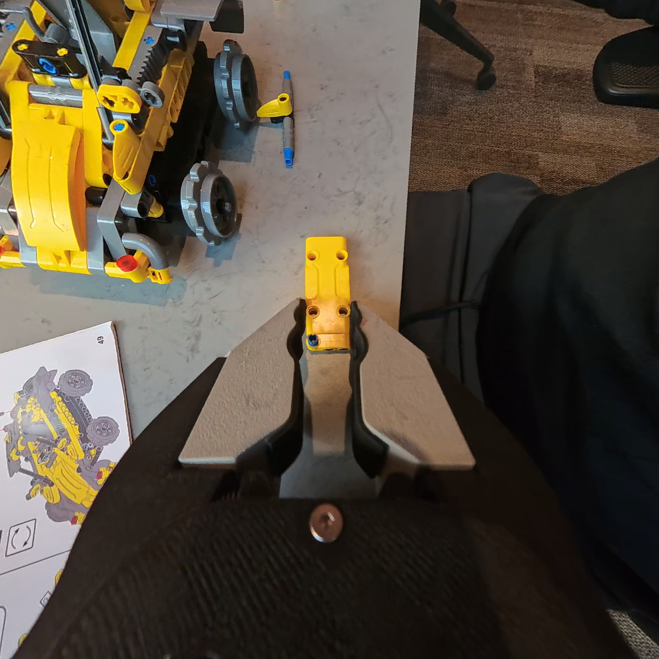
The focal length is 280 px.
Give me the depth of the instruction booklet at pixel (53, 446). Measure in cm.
13 cm
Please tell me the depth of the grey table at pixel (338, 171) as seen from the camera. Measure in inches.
7 in
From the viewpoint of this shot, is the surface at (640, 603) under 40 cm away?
yes
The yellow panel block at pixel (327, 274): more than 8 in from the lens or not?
no
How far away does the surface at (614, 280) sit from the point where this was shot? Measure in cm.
17 cm
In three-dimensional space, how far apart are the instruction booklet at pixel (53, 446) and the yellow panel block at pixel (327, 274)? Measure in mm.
160 mm
